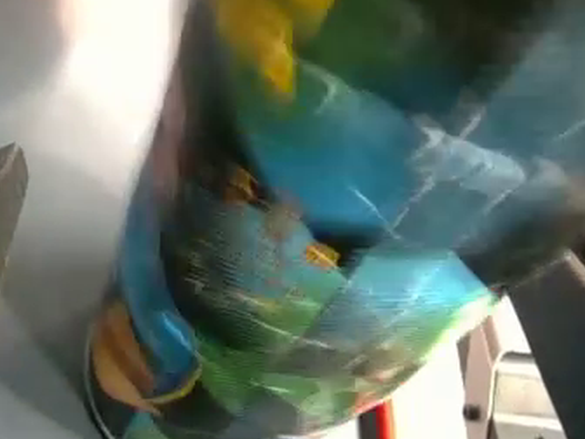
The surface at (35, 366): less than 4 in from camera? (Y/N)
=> N
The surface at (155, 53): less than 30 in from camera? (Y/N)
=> Y
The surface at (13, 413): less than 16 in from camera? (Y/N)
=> Y
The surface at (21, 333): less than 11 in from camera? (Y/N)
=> Y
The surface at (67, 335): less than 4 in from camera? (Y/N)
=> N
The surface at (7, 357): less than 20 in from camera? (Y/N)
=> Y
